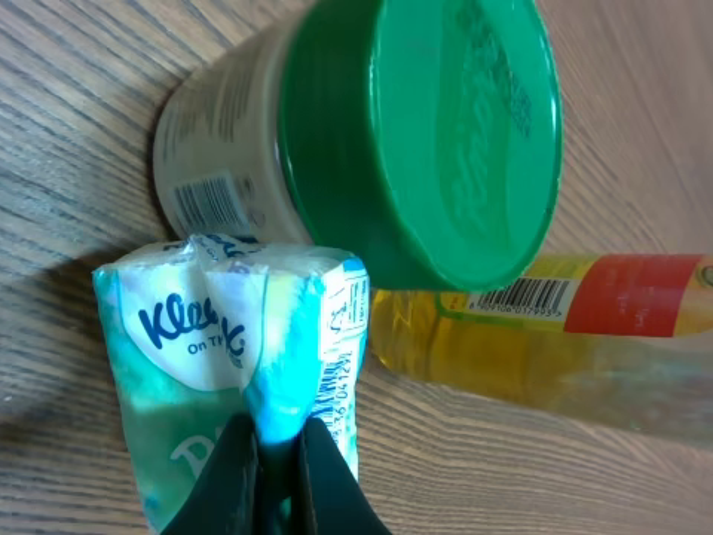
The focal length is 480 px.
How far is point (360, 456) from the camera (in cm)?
19.4
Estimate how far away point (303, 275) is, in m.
0.080
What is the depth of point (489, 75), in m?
0.092
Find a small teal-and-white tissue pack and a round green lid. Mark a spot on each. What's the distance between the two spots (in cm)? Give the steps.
Small teal-and-white tissue pack: at (235, 317), depth ≈ 8.2 cm
Round green lid: at (421, 135), depth ≈ 8.0 cm
Difference in the image plane ≈ 4.4 cm
Depth difference = 8.2 - 8.0 = 0.2 cm
Total distance = √(difference in the image plane² + depth difference²) = √(4.4² + 0.2²) = 4.4 cm
